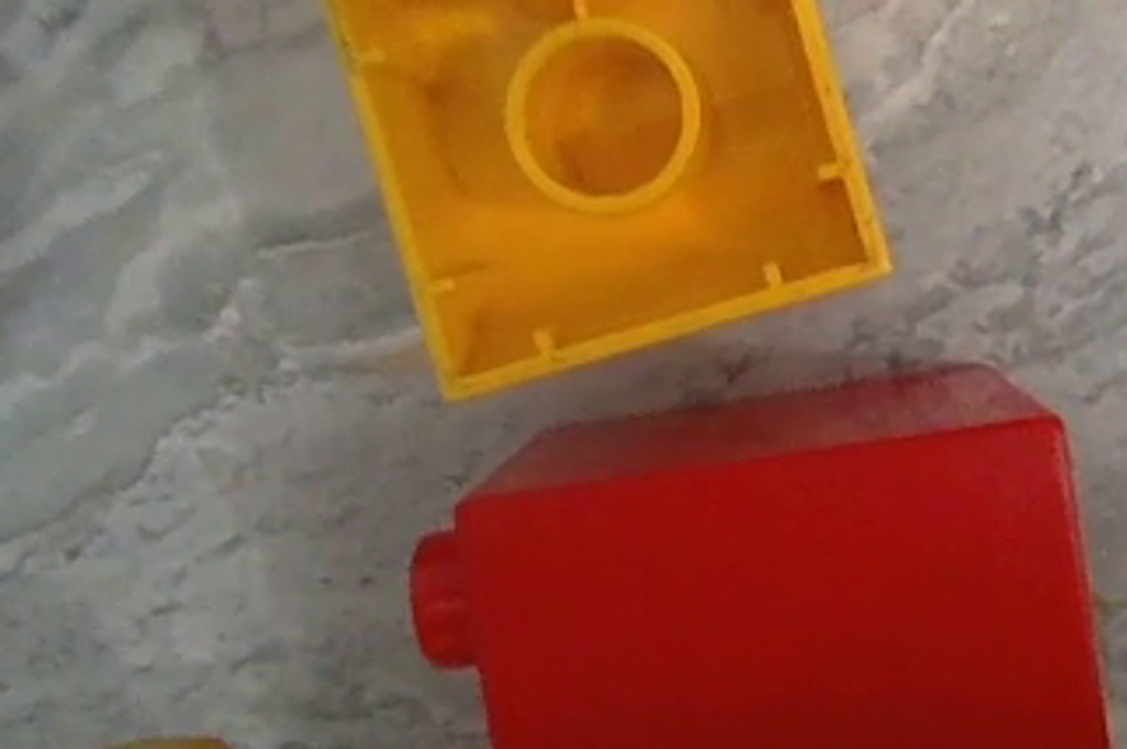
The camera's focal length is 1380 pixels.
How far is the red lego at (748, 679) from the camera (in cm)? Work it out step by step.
Real span ≈ 4.0 cm
Edges: (485, 717), (1098, 629)
Span in the image = sqrt((1098 - 485)^2 + (717 - 629)^2) = 619 px
Distance from the camera = focal length * real span / span in the image = 1380 * 4.0 / 619 = 8.9 cm
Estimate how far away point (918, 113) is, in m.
0.113
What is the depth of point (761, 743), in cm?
8.8
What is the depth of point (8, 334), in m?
0.118
